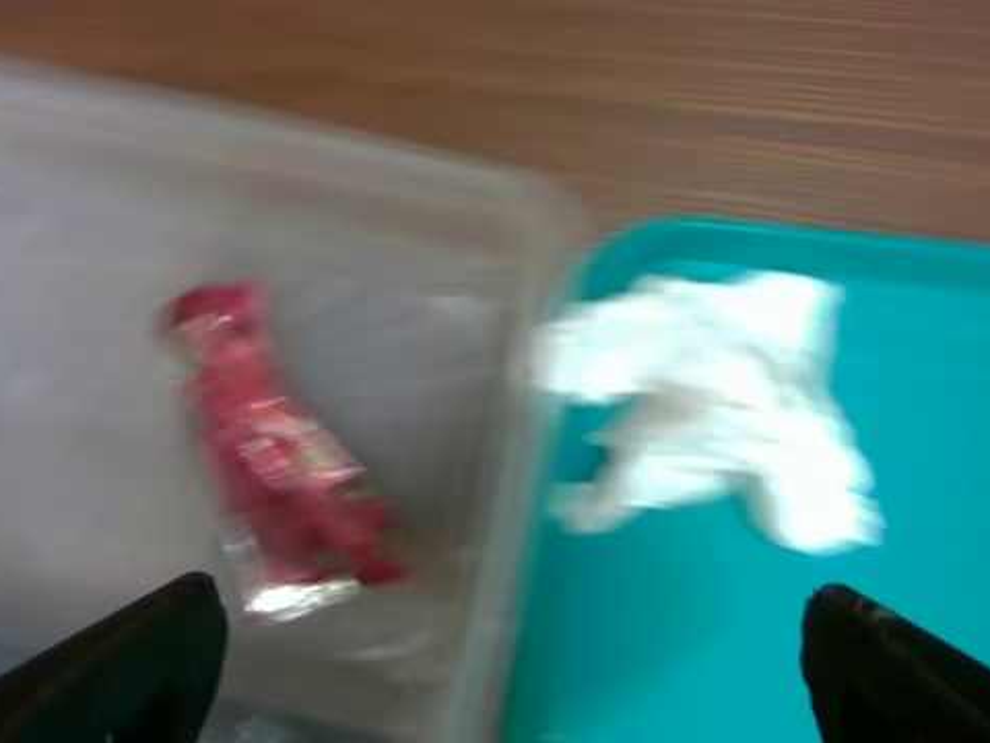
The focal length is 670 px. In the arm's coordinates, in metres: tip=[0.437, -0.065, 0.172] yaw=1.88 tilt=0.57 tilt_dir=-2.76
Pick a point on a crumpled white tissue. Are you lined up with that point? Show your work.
Crumpled white tissue: at (720, 413)
Going straight down, the gripper lands at: (534, 509)
Error right in the picture ≈ 0.067 m
Error up in the picture ≈ 0.036 m
Picture right, in the arm's axes = (cos(yaw), sin(yaw)) = (cos(1.88), sin(1.88)) = (-0.304, 0.953)
Picture up, in the arm's axes = (-sin(yaw), cos(yaw)) = (-0.953, -0.304)
Move = error right × picture right + error up × picture up = 0.067 × (-0.304, 0.953) + 0.036 × (-0.953, -0.304) = (-0.055, 0.053) m
New position = tip + move = (0.437, -0.065) + (-0.055, 0.053) = (0.382, -0.012) m
Length of the move = √((-0.055)² + 0.053²) = 0.076 m
Lined up (within 0.02 m)? 0.076 ≥ 0.02, so no
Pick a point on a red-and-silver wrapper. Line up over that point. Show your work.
Red-and-silver wrapper: at (281, 463)
Going straight down, the gripper lands at: (534, 509)
Error right in the picture ≈ -0.100 m
Error up in the picture ≈ 0.016 m
Picture right, in the arm's axes = (cos(yaw), sin(yaw)) = (cos(1.88), sin(1.88)) = (-0.304, 0.953)
Picture up, in the arm's axes = (-sin(yaw), cos(yaw)) = (-0.953, -0.304)
Move = error right × picture right + error up × picture up = -0.100 × (-0.304, 0.953) + 0.016 × (-0.953, -0.304) = (0.015, -0.100) m
New position = tip + move = (0.437, -0.065) + (0.015, -0.100) = (0.452, -0.165) m
Length of the move = √(0.015² + (-0.100)²) = 0.101 m
Lined up before the move (within 0.02 m)? 0.101 ≥ 0.02, so no
